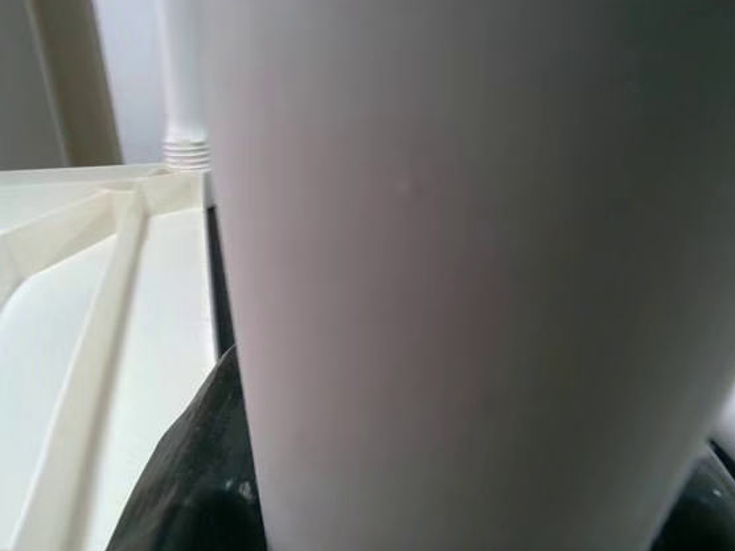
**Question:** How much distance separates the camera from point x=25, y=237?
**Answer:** 0.310 metres.

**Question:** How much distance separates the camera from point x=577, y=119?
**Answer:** 0.040 metres.

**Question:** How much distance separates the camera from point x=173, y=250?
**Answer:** 0.293 metres.

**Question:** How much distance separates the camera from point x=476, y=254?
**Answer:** 0.045 metres.

